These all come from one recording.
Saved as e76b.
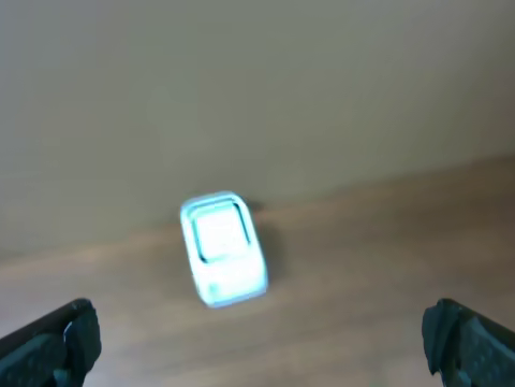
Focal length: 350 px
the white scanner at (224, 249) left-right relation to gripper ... Left
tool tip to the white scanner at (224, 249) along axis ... 309 mm
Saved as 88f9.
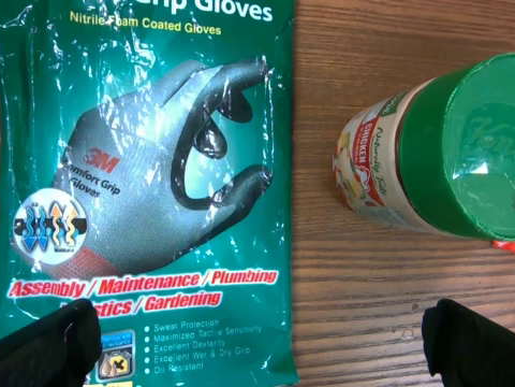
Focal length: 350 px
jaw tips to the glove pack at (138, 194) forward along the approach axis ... 68 mm
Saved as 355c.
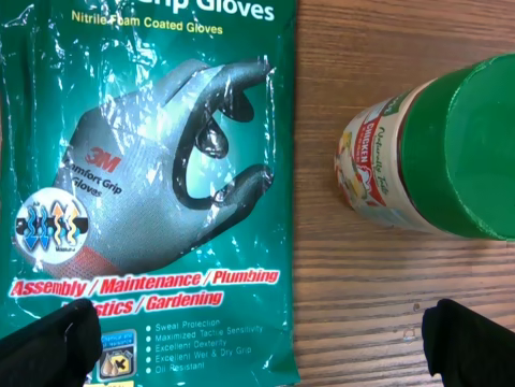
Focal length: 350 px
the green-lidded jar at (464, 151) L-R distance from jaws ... Right: 67 mm
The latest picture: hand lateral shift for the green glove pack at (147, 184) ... Left: 53 mm
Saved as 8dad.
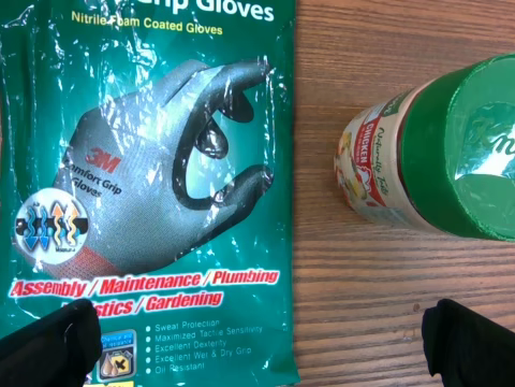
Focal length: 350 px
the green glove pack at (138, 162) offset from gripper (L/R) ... Left: 57 mm
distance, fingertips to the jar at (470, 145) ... 88 mm
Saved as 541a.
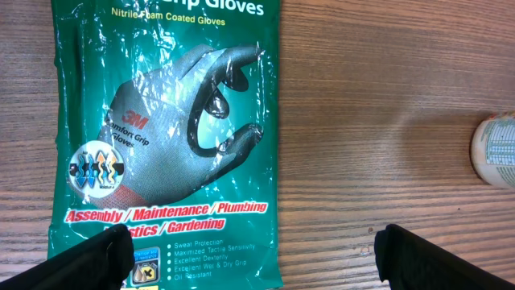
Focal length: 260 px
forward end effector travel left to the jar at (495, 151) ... 116 mm
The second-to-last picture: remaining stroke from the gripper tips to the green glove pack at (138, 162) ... 75 mm
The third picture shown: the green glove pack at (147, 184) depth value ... 156 mm
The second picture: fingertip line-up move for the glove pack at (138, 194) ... Left: 57 mm / up: 4 mm
